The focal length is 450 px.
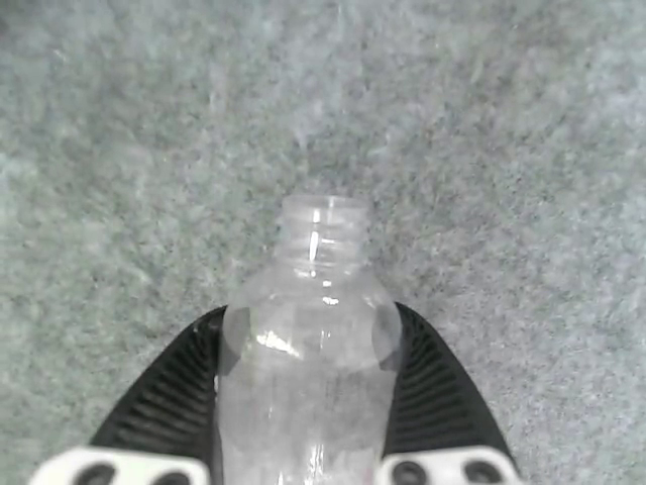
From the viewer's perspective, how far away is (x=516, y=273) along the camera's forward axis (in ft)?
0.497

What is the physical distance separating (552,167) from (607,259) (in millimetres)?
40

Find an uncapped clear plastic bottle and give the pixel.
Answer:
(308, 395)

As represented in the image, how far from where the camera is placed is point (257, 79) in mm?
123

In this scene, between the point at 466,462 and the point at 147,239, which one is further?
the point at 147,239

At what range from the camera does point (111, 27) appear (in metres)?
0.115

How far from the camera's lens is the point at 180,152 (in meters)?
0.125

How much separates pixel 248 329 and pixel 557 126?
0.360 feet

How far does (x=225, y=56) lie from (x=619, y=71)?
4.56 inches

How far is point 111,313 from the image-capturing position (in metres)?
0.134

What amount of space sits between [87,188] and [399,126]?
3.47 inches

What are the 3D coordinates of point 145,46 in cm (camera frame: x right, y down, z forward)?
(-4.8, -5.0, 11.7)

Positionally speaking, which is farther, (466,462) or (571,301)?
(571,301)

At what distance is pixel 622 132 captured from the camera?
0.143 meters

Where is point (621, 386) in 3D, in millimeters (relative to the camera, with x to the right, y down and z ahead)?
(108, 54, 171)

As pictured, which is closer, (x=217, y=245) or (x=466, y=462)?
(x=466, y=462)

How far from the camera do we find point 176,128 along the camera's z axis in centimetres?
12.3

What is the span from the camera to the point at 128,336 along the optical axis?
0.137m
